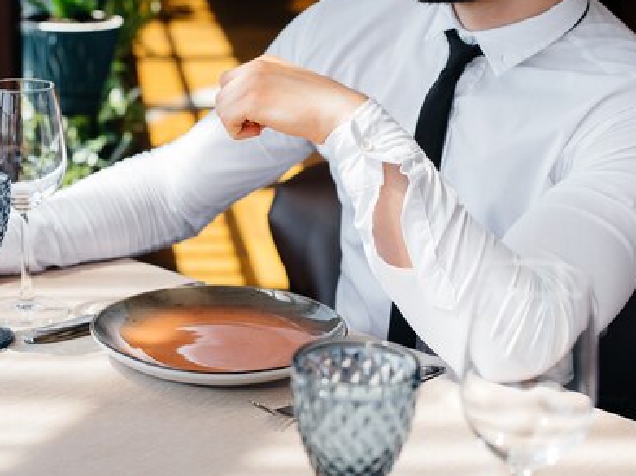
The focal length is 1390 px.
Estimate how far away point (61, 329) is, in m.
1.460
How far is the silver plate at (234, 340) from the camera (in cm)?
146.1
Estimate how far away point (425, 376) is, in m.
1.288
